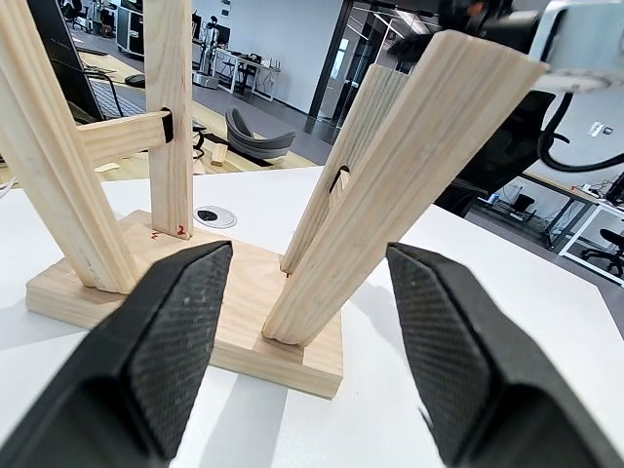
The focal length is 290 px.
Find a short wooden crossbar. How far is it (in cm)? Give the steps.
Location: (121, 137)
Endpoints: (122, 118), (130, 155)
Span in pixels = √((130 - 122)² + (155 - 118)²) = 38 px
Real span ≈ 2.4 cm
Depth = focal length · real span / span in pixels = 290 · 2.4 / 38 = 18.3 cm
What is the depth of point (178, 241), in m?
0.29
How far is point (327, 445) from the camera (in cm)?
20.2
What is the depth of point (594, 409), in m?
0.32
